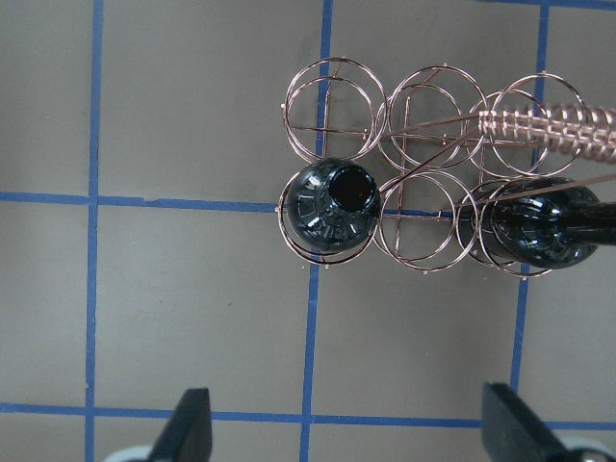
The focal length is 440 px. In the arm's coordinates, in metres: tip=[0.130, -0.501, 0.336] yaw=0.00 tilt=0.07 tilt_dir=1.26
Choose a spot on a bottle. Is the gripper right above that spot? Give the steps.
Bottle: pixel (332, 197)
Going straight down, the gripper lands at: (315, 275)
Error right in the image ≈ 0.003 m
Error up in the image ≈ 0.075 m
Image right, in the arm's axes = (cos(yaw), sin(yaw)) = (cos(0.00), sin(0.00)) = (1.000, 0.000)
Image up, in the arm's axes = (-sin(yaw), cos(yaw)) = (0.000, 1.000)
Move = error right × image right + error up × image up = 0.003 × (1.000, 0.000) + 0.075 × (0.000, 1.000) = (0.003, 0.075) m
Goal = tip + move = (0.130, -0.501) + (0.003, 0.075) = (0.133, -0.426) m
Distance to move = √(0.003² + 0.075²) = 0.075 m
Lined up (within 0.02 m)? 0.075 ≥ 0.02, so no
